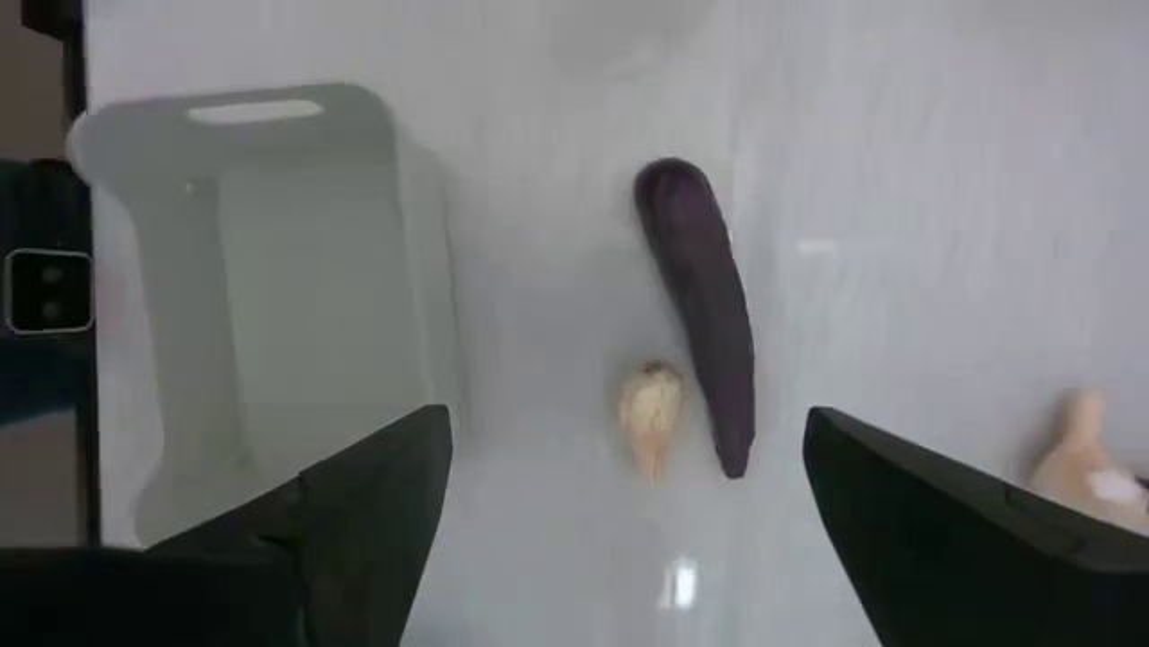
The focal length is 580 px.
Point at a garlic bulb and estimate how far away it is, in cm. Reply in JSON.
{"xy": [652, 417], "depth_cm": 28.3}
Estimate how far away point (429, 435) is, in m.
0.093
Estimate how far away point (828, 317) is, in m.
0.308
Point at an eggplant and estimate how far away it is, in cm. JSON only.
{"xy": [702, 306], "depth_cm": 27.8}
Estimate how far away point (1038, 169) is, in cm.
29.4
